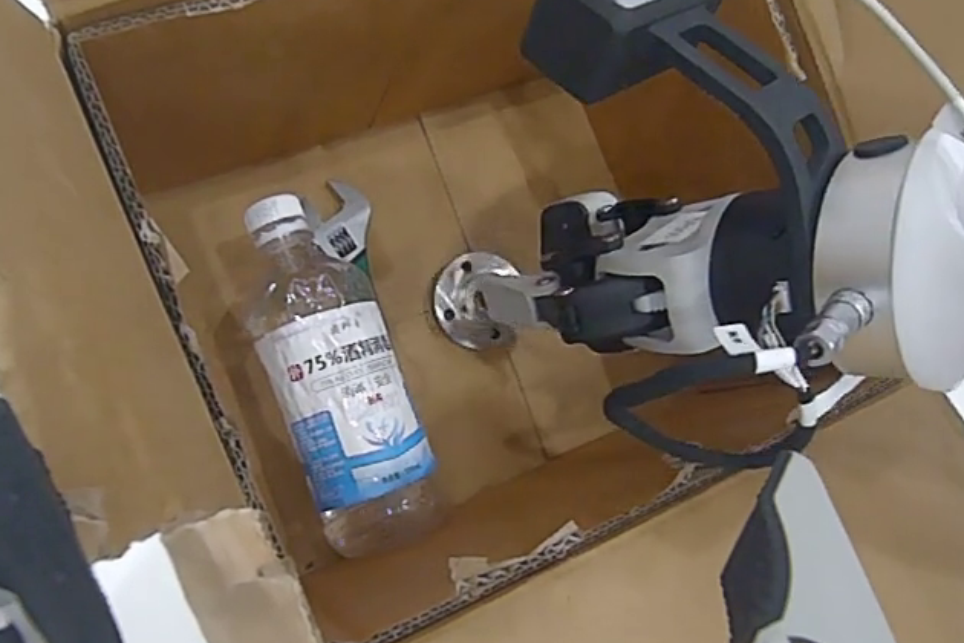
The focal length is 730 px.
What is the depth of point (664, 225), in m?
0.285
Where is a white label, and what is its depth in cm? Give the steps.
Location: (337, 375)
Edge pixels: (314, 316), (378, 496)
Size in pixels = √((378 − 314)² + (496 − 316)²) = 191 px
Actual size ≈ 9.1 cm
Distance from the camera = focal length × actual size / size in pixels = 730 × 9.1 / 191 = 34.8 cm
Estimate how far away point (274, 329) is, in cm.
35.4
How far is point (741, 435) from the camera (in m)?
0.339
